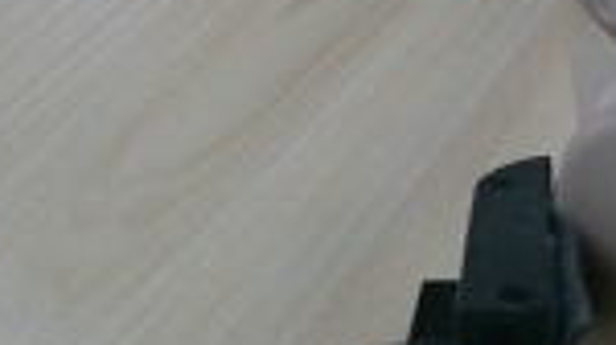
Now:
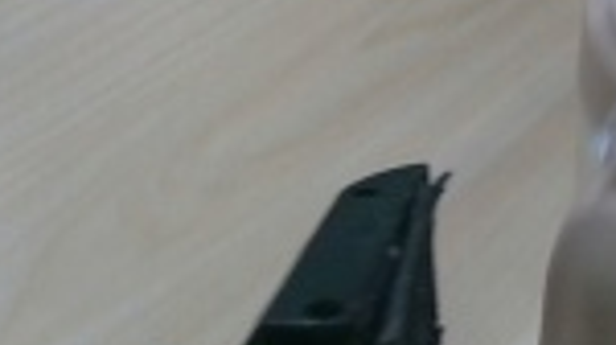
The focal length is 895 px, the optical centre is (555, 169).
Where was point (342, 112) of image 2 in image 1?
[278, 89]
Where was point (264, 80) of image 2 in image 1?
[179, 68]
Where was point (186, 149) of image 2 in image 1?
[95, 169]
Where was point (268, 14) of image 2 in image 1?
out of view
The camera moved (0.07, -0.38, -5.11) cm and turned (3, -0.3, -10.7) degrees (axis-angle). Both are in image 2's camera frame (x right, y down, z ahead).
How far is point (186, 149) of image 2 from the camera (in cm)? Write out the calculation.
Match in image 1: (95, 169)
Lens distortion: small
Without the rotation = (95, 169) rotated by (-3, 0.3, 10.7) degrees = (105, 131)
Shift in x = 105 - 186 = -81 px
Pixels from centre = 105 - 555 = -450 px
Depth = (focal length * move right - pixels from centre * move ahead) / shift = (895 * 0.07 - (-450) * (-5.11)) / (-81) = (62.65 - 2299.5) / (-81) = -2236.85 / (-81) = 27.6 cm
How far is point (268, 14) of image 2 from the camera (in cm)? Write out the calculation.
Match in image 1: out of view, so can't triangulate
Estimated depth ≈ 32.1 cm
